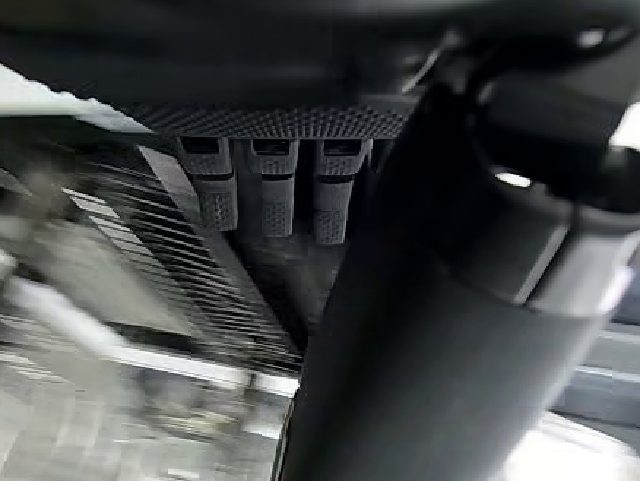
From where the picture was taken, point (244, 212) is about 13.8 centimeters away.
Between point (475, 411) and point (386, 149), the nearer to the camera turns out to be point (475, 411).
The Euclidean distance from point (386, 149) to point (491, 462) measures 7.7 centimeters.
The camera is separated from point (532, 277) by 4.5 centimeters.
